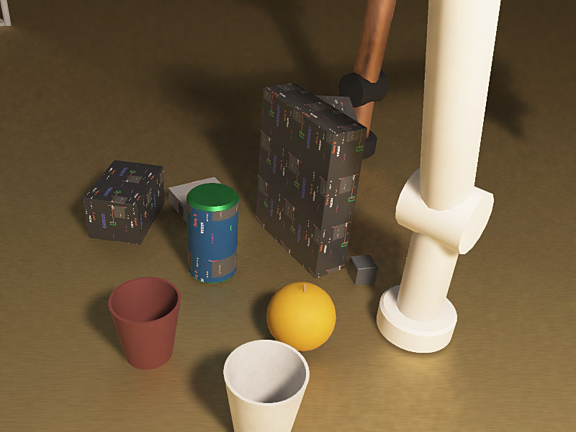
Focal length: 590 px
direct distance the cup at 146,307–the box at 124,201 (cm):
19
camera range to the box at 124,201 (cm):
81
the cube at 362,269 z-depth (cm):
79
